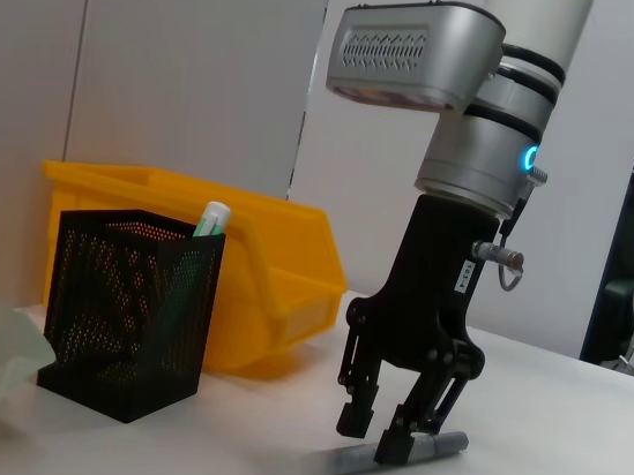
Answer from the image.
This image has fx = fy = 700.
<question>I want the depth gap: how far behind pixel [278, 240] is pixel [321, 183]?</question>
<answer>31.3 cm</answer>
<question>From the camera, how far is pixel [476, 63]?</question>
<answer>30.3 cm</answer>
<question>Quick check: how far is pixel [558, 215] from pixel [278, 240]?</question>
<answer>39.4 cm</answer>
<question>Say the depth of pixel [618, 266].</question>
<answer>247.4 cm</answer>
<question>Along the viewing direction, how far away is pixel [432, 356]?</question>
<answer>34.6 cm</answer>
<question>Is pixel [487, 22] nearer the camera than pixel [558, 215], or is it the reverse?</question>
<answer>pixel [487, 22]</answer>
